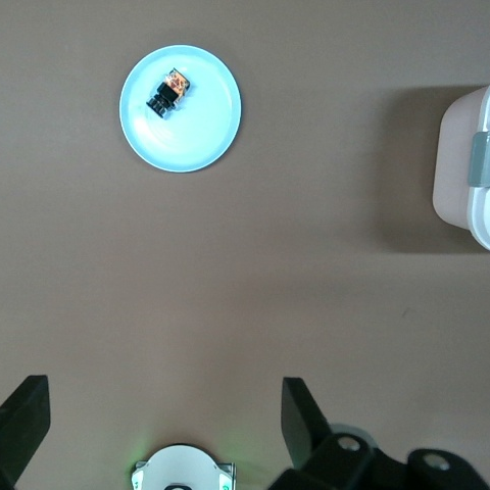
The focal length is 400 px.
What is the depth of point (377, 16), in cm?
58.2
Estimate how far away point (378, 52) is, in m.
0.591
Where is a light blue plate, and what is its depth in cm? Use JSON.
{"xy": [201, 138], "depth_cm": 62.2}
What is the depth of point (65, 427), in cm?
73.7
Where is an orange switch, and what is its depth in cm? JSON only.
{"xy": [168, 91], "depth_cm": 58.7}
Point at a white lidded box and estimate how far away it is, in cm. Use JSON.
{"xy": [483, 174], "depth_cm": 46.9}
